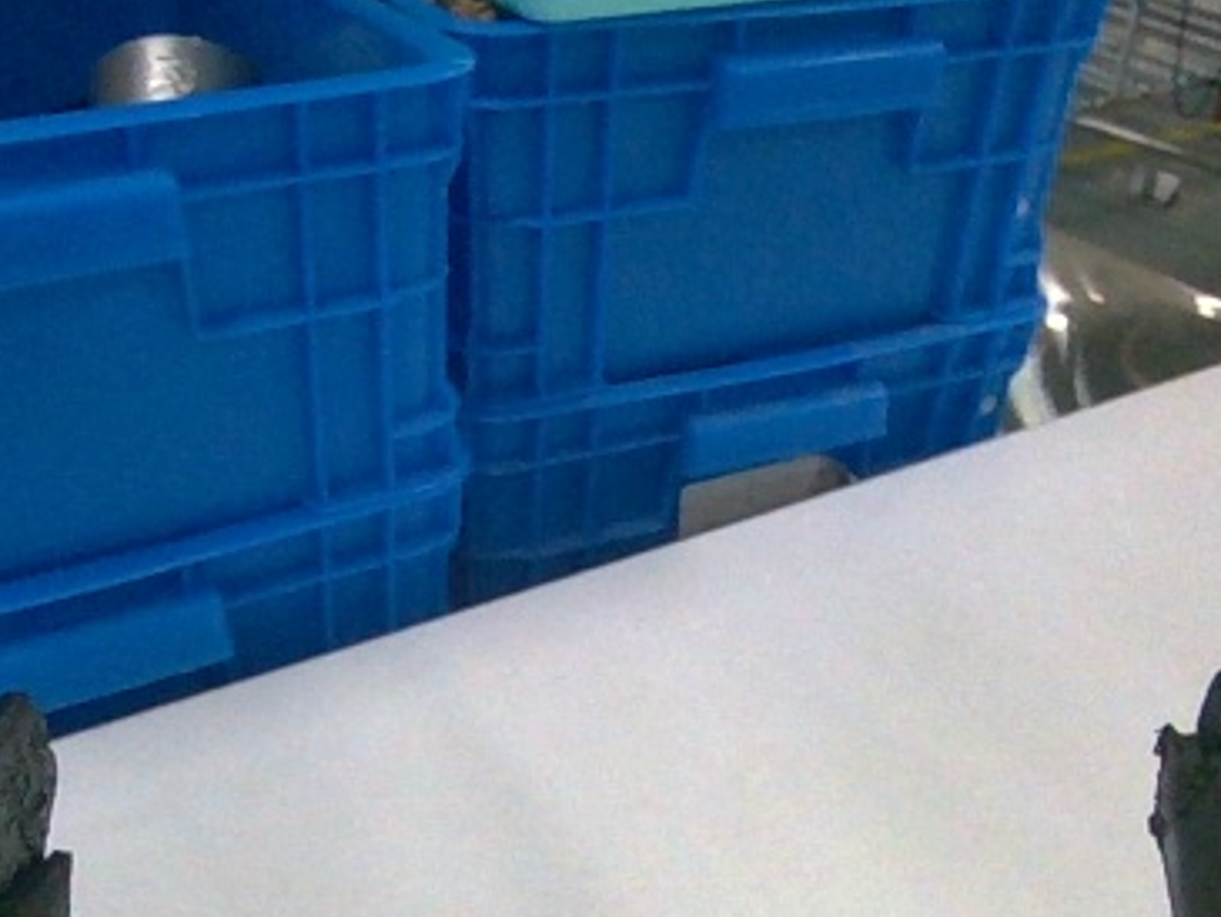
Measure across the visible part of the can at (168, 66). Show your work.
Actual size ≈ 6.2 cm
Edges: (99, 75), (238, 59)
Apparent size = √((238 - 99)² + (75 - 59)²) = 140 px
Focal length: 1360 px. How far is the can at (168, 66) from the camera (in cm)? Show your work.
Distance from the camera = focal length × actual size / apparent size = 1360 × 6.2 / 140 = 60.2 cm
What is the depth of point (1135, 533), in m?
0.58
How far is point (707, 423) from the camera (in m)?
0.59
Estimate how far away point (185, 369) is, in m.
0.44
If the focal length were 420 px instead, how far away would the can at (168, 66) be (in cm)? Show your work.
Distance from the camera = focal length × actual size / apparent size = 420 × 6.2 / 140 = 18.6 cm
